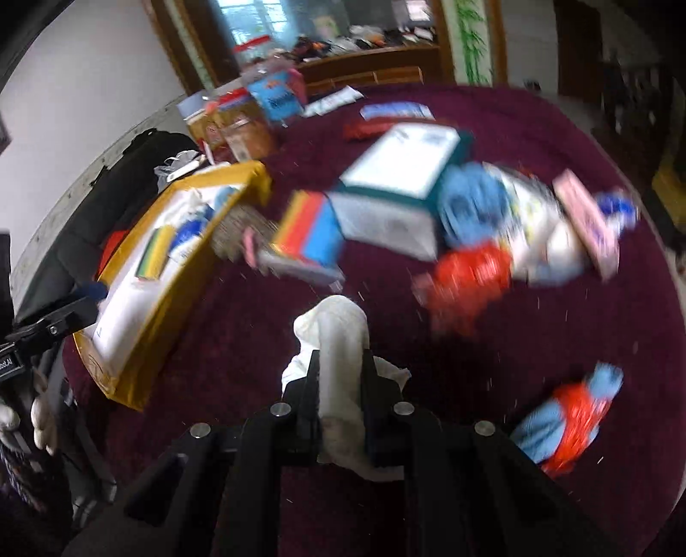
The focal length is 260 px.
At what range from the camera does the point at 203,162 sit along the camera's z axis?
0.470 meters

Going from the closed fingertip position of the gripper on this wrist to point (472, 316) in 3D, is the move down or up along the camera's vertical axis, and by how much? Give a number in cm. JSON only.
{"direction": "up", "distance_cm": 2.0}

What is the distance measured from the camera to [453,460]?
0.201 feet

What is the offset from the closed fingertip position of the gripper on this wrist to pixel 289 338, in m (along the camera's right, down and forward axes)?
(-0.040, 0.001, 0.060)

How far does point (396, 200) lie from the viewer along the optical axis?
0.552ft

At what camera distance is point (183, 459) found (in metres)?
0.051

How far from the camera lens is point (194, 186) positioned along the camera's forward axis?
36.9 cm

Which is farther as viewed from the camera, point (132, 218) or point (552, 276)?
point (132, 218)

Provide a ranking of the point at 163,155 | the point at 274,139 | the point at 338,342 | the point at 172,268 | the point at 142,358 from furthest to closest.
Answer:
the point at 163,155
the point at 274,139
the point at 172,268
the point at 142,358
the point at 338,342

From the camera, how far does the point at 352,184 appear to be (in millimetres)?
189

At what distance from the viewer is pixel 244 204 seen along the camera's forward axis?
27.2cm

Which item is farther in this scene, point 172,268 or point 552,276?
point 172,268

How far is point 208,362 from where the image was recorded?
0.193 metres

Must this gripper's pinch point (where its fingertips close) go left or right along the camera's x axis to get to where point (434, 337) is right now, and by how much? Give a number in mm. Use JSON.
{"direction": "right", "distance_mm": 59}

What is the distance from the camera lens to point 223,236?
21.9 cm

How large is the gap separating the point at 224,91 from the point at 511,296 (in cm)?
161.1

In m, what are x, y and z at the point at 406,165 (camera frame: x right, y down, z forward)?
(0.050, -0.096, 0.187)

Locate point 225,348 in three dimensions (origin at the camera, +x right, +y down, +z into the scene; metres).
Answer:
(-0.095, 0.049, 0.197)

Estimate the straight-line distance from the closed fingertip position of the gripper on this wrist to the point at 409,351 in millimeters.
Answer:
53

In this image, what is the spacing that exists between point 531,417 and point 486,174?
0.152 meters

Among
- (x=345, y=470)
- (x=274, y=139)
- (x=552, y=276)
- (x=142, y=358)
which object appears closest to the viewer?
(x=345, y=470)

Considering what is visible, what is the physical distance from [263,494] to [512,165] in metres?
0.360

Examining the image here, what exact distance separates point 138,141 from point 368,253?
1.666 m

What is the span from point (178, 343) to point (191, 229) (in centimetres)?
14.0

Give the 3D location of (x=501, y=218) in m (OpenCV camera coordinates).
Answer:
(0.106, -0.047, 0.148)

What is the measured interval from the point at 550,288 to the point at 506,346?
6.5 centimetres
